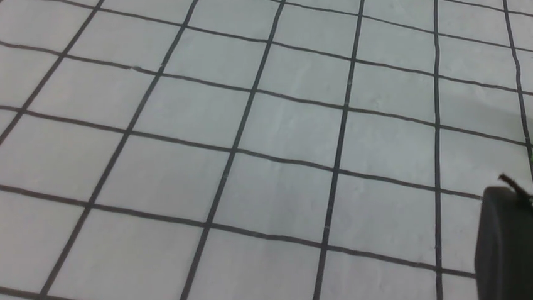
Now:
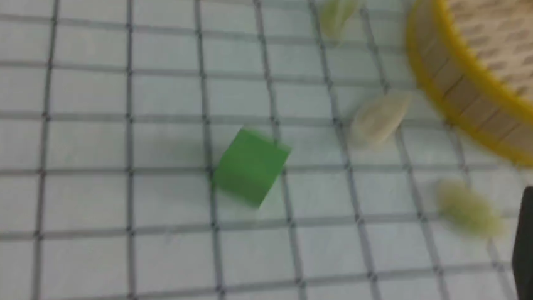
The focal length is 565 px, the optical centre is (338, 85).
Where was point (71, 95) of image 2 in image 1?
[377, 45]
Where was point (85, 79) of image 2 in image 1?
[391, 33]
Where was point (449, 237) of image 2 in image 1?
out of view
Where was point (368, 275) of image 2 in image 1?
out of view
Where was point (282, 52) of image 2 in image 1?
out of view
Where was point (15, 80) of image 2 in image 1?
[326, 25]
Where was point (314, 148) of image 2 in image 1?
out of view
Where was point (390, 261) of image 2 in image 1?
out of view
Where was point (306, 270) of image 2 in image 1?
out of view
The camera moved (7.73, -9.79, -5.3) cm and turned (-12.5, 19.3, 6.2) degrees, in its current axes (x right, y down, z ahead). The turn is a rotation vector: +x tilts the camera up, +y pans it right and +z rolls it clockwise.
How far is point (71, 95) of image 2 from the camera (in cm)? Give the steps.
Match in image 1: (377, 45)
Lens distortion: small
Corrected for the turn = (377, 45) rotated by (12.5, -19.3, -6.2) degrees = (168, -81)
Disparity in y = -81 − 95 = -176 px
Pixels from centre = -81 − 85 = -166 px
Depth = (focal length × move down − pixels from centre × move ahead) ÷ disparity = (565 × (-9.79) − (-166) × (-5.3)) ÷ (-176) = (-5531.35 − 879.8) ÷ (-176) = -6411.15 ÷ (-176) = 36.4 cm
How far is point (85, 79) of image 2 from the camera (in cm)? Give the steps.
Match in image 1: (391, 33)
Lens distortion: small
Corrected for the turn = (391, 33) rotated by (12.5, -19.3, -6.2) degrees = (182, -95)
Disparity in y = -95 − 79 = -174 px
Pixels from centre = -95 − 85 = -180 px
Depth = (focal length × move down − pixels from centre × move ahead) ÷ disparity = (565 × (-9.79) − (-180) × (-5.3)) ÷ (-174) = (-5531.35 − 954) ÷ (-174) = -6485.35 ÷ (-174) = 37.3 cm
